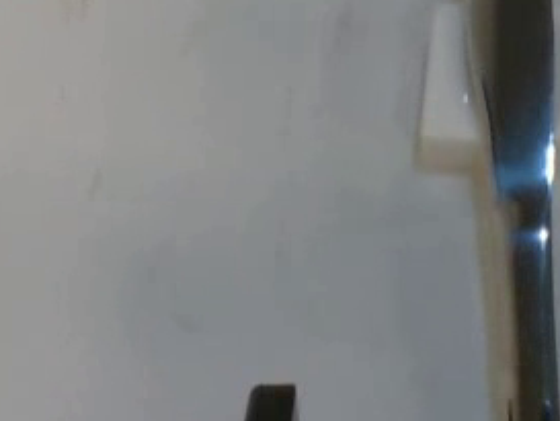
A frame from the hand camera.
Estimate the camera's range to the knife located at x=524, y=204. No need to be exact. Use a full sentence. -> Seen from the camera, the knife located at x=524, y=204 lies at a depth of 244 mm.
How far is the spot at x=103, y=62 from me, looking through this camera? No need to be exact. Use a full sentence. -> In this image, the depth of the spot at x=103, y=62 is roughly 302 mm.
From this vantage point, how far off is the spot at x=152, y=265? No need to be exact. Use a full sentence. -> The spot at x=152, y=265 is at a depth of 282 mm.
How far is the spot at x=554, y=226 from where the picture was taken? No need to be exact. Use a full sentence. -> The picture puts the spot at x=554, y=226 at a depth of 258 mm.
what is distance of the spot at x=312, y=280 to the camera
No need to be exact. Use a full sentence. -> The spot at x=312, y=280 lies at roughly 270 mm from the camera.
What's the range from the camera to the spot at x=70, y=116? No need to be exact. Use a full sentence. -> From the lens, the spot at x=70, y=116 is about 300 mm away.
